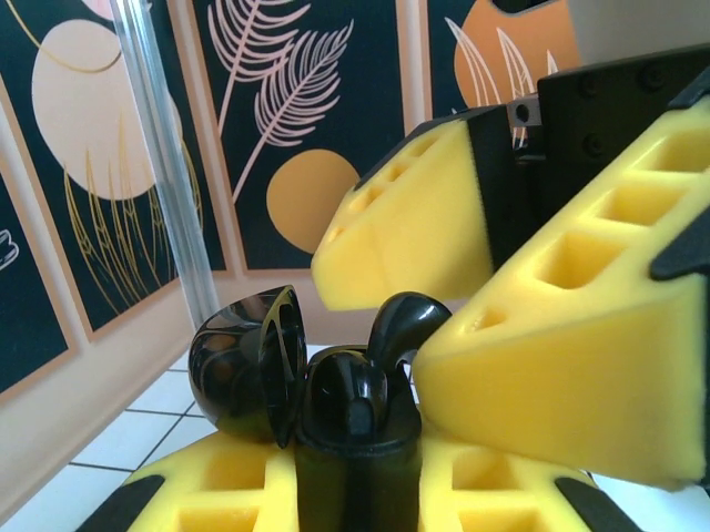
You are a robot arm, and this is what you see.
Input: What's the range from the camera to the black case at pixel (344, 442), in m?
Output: 0.068 m
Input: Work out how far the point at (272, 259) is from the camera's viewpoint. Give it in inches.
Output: 31.3 in
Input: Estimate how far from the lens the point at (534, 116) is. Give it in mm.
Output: 143 mm
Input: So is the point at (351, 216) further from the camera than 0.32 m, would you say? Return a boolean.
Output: False
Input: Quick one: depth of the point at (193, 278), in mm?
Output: 818 mm
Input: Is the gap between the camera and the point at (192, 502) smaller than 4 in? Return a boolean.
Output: True
